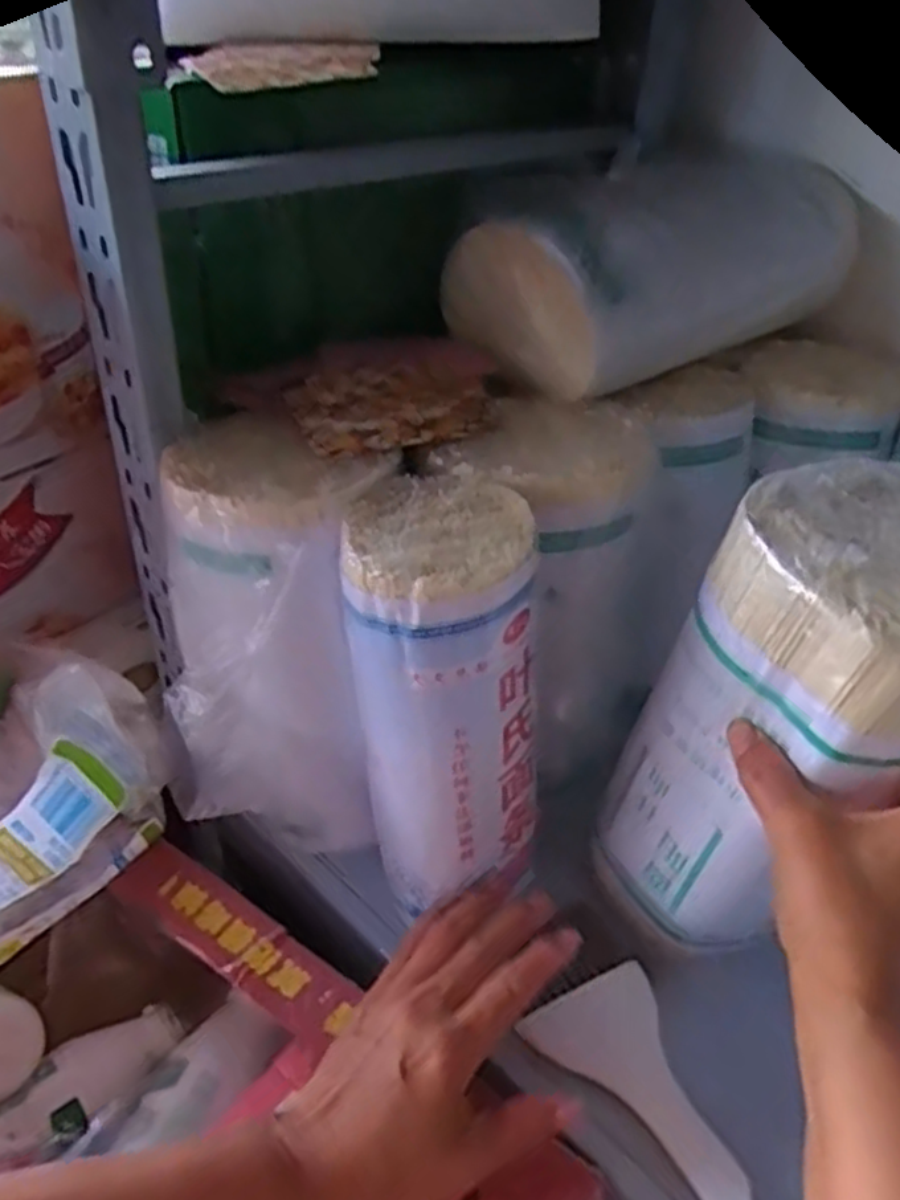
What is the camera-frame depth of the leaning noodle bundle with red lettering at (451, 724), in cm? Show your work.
Opposite edges: (419, 476), (417, 917)
Actual size parallel to the image plane ~ 21.2 cm
Size in the image = sqrt((419 - 417)**2 + (917 - 476)**2) = 441 px
Focal length ~ 910 px
Distance from the camera = focal length * actual size / size in the image = 910 * 21.2 / 441 = 43.7 cm
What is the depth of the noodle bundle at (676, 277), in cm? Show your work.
Opposite edges: (441, 313), (859, 230)
Actual size parallel to the image plane ~ 25.7 cm
Size in the image = sqrt((859 - 441)**2 + (313 - 230)**2) = 426 px
Distance from the camera = focal length * actual size / size in the image = 910 * 25.7 / 426 = 54.9 cm
